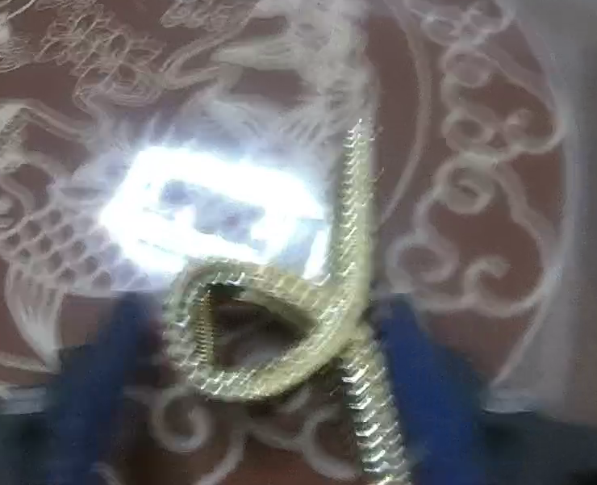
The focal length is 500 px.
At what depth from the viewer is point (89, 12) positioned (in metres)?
0.197

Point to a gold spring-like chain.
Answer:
[318,332]

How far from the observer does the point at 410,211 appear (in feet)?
0.504

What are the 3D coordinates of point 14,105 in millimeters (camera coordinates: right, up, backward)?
(-115, 53, -173)

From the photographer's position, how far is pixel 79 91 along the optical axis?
0.175 meters

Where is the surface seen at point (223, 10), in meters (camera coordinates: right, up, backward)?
(-0.031, 0.098, -0.194)

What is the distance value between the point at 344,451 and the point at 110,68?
16.1 centimetres

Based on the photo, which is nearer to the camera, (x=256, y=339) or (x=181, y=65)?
(x=256, y=339)

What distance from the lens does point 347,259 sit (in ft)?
0.409

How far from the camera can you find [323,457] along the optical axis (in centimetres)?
12.3

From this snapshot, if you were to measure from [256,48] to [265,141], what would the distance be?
4.7 centimetres

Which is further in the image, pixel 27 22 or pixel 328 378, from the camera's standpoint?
pixel 27 22

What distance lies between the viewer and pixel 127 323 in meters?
0.111

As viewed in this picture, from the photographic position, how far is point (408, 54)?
18.3cm

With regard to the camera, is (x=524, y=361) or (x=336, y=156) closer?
(x=524, y=361)

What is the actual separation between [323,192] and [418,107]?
0.165ft

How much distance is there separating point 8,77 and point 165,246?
0.115 m

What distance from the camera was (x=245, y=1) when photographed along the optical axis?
0.645 feet
